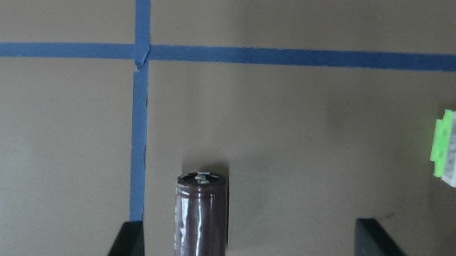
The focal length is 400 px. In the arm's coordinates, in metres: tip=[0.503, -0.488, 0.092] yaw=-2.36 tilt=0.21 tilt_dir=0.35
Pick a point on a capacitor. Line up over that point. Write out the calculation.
Capacitor: pixel (200, 199)
Where the gripper would land: (262, 181)
Gap right in the picture ≈ -0.033 m
Gap up in the picture ≈ -0.004 m
Picture right, in the arm's axes = (cos(yaw), sin(yaw)) = (cos(-2.36), sin(-2.36)) = (-0.710, -0.704)
Picture up, in the arm's axes = (-sin(yaw), cos(yaw)) = (0.704, -0.710)
Move = gap right · picture right + gap up · picture up = -0.033 · (-0.710, -0.704) + (-0.004) · (0.704, -0.710) = (0.021, 0.026) m
New position = tip + move = (0.503, -0.488) + (0.021, 0.026) = (0.524, -0.462) m
Distance to move = √(0.021² + 0.026²) = 0.033 m
Lined up before moving (within 0.02 m)? 0.033 ≥ 0.02, so no
